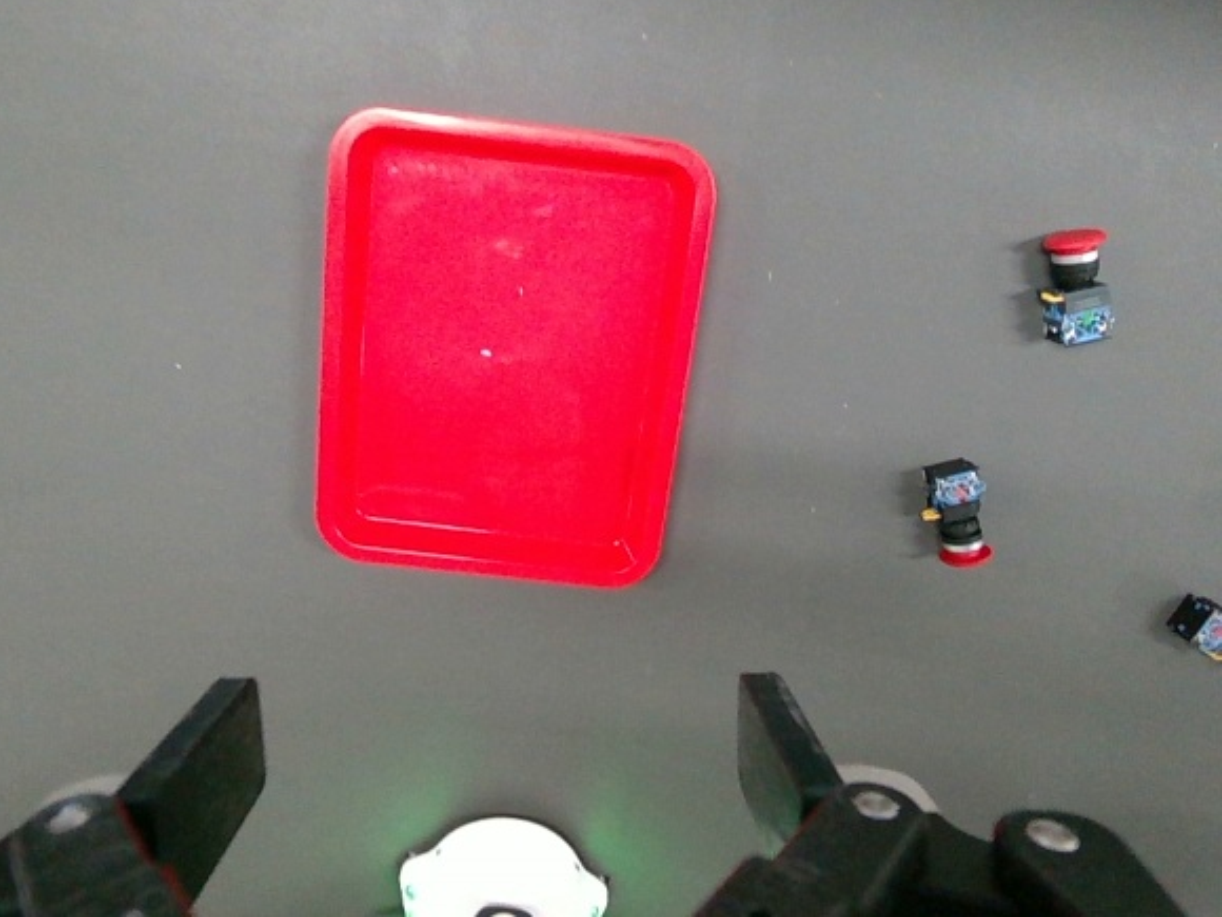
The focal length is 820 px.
the red tray width estimate: 26.8 centimeters
